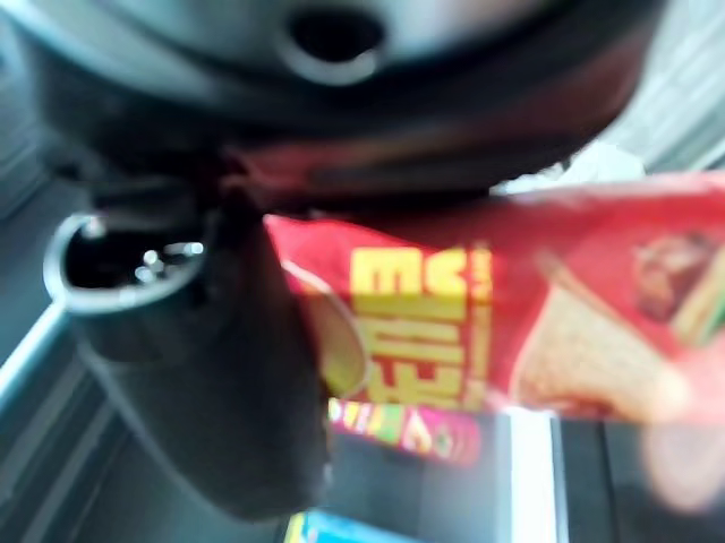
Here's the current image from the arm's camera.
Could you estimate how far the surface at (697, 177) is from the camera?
Roughly 8.7 centimeters
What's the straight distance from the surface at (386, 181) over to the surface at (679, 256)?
Roughly 7.2 centimeters
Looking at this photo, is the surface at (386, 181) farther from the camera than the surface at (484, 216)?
No
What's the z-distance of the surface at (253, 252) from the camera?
Roughly 6.9 centimeters
